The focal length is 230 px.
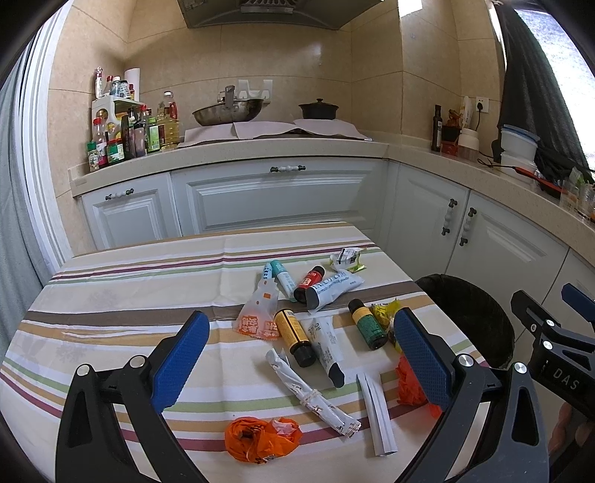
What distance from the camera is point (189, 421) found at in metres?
0.146

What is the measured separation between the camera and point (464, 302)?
1.418 feet

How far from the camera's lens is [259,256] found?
1.317 feet

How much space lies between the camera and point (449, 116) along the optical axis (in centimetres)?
77.6

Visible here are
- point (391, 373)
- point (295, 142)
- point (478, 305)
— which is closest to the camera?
point (391, 373)

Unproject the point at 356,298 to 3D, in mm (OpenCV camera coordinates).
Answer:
(77, 68, 306)

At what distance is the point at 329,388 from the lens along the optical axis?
191mm

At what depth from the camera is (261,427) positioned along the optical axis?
136 mm

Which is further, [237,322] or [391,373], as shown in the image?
[237,322]

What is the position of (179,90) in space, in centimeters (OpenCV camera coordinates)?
(-65.3, -85.7, 87.7)

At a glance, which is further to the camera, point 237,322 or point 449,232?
point 449,232

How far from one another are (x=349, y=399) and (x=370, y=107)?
1.253 m

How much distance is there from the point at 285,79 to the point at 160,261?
1173 mm

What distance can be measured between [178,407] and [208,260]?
0.881 ft

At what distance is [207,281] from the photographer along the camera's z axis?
335 millimetres

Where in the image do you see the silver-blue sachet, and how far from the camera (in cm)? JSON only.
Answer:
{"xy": [335, 288], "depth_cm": 29.2}

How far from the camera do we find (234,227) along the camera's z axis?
2.590 feet

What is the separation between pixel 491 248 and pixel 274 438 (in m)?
0.645
